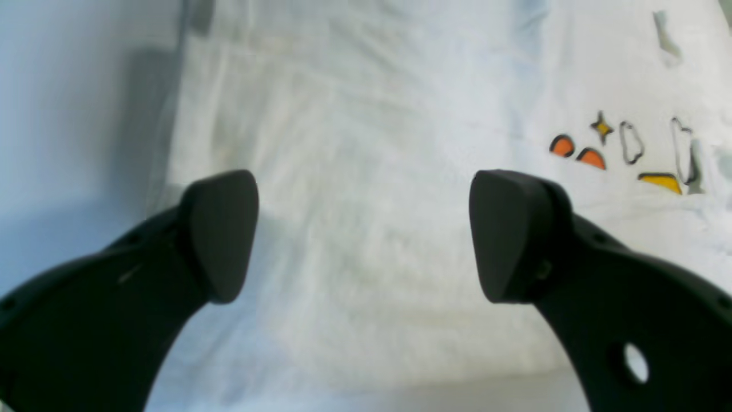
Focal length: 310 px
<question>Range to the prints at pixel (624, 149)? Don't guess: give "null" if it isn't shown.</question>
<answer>11.4 inches</answer>
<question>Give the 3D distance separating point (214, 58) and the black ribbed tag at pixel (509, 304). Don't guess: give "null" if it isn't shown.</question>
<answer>null</answer>
